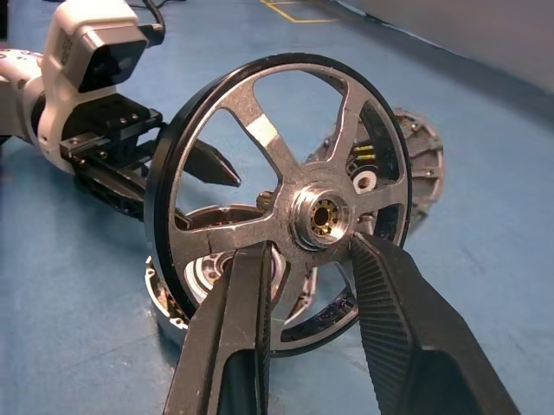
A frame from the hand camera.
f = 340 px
Prompt: Along the viewing direction, how far away is the point at (479, 61), in cm?
Response: The point at (479, 61) sits about 65.2 cm away.

Prompt: What distance is the point at (416, 169) from the camera at, in cm?
Response: Around 17.8 cm.

Prompt: camera to the point at (318, 256) distance pls
Measure in cm.
Response: 9.9 cm.

Prompt: How far is the point at (31, 286) beyond the point at (214, 341) as seen from the camera, in cm?
Response: 14.8 cm, approximately.

Prompt: the depth at the point at (437, 166), in cm?
Response: It's roughly 16.9 cm from the lens.

Prompt: Depth of the point at (220, 35) from the viewer, in cm?
Response: Maybe 64.8 cm.

Prompt: how far between the point at (416, 169) and the point at (437, 166)
Measure in cm.
Response: 1.1 cm

